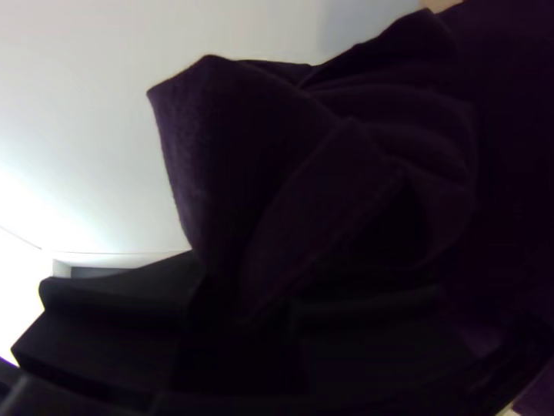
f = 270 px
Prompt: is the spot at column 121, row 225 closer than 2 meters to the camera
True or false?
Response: true

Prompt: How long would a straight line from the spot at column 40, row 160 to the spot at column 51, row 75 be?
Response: 0.294 meters

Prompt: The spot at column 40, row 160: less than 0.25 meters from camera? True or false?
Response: false

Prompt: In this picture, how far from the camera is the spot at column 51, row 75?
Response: 0.256 meters

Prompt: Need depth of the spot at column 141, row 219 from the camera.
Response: 0.873 meters

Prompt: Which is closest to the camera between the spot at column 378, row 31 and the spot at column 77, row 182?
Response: the spot at column 378, row 31

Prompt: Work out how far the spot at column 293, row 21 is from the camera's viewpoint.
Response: 0.291 meters

